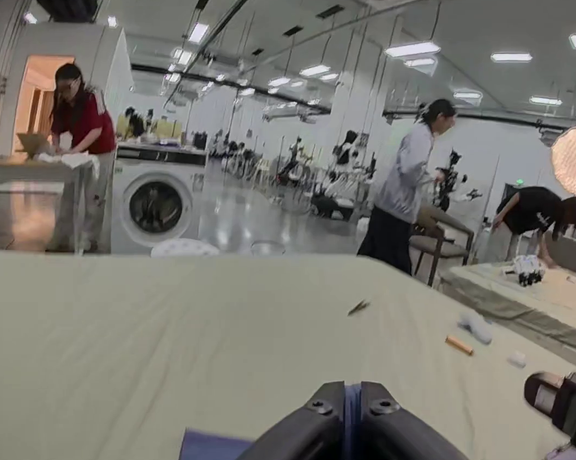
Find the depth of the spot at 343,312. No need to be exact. About 28 inches.
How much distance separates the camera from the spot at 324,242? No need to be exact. 144 inches.
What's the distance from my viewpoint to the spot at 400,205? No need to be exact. It's 75 inches away.
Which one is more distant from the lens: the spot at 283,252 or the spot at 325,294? The spot at 283,252 is farther.
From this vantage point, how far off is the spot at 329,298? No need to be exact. Approximately 31 inches.
